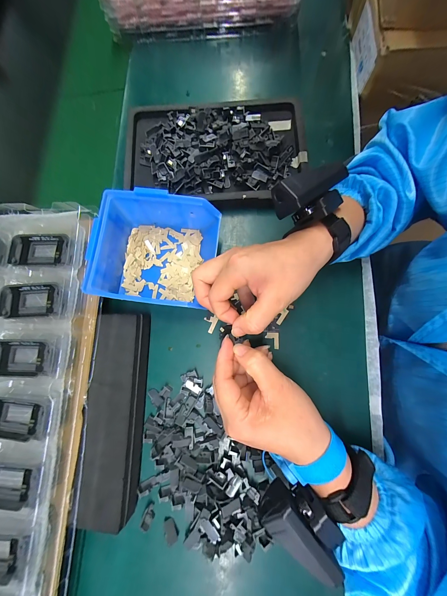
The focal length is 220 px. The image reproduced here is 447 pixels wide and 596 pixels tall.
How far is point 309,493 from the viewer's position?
0.605 ft

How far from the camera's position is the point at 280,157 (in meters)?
0.304

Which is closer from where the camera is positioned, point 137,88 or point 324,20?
point 137,88

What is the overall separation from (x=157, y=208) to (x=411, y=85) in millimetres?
386

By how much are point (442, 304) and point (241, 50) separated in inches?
19.94

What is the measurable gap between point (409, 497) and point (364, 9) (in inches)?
22.90

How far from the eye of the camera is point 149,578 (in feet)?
0.777

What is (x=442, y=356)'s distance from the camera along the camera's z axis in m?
0.194

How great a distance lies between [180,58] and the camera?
376mm

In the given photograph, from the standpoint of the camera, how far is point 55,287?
0.782 feet

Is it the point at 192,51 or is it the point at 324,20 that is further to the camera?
the point at 324,20

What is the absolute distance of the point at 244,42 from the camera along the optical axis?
37.7cm

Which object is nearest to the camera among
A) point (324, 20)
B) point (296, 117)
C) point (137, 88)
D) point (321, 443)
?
point (321, 443)

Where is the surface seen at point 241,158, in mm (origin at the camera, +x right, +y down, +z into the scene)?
(25, -192, 303)

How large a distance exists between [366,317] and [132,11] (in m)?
0.539

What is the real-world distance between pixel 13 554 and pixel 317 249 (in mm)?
392

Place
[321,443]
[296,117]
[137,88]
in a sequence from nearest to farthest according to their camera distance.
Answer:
[321,443] → [296,117] → [137,88]

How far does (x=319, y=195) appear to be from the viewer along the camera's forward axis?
0.628 feet

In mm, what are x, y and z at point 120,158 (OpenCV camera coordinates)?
(-148, -201, 318)

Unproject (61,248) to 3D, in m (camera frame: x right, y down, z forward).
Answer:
(-0.182, -0.056, 0.247)

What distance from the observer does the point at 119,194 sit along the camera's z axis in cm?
24.6

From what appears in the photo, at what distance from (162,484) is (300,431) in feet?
0.625
